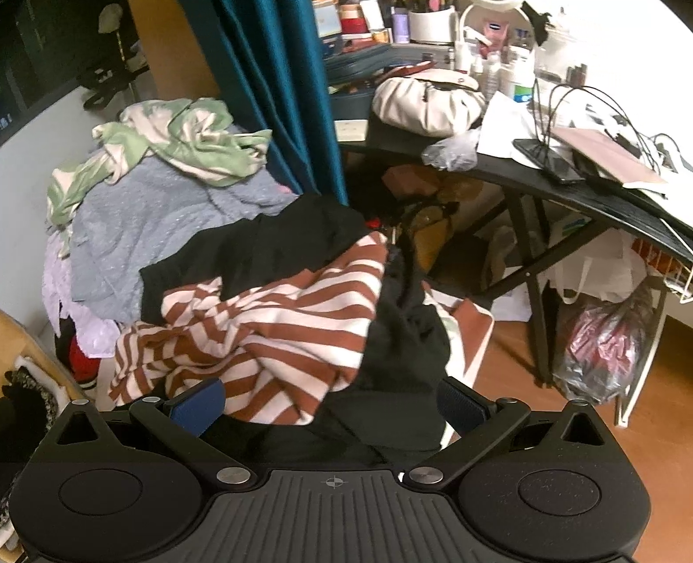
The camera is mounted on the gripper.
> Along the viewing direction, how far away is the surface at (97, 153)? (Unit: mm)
around 409 millimetres
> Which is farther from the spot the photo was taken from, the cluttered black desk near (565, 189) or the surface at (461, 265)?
the surface at (461, 265)
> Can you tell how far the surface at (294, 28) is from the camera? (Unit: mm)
around 398 millimetres
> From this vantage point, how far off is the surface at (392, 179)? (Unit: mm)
around 953 millimetres
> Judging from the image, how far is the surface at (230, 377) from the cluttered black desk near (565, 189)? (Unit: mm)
around 584 millimetres
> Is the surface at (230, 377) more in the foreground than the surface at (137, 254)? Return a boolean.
true
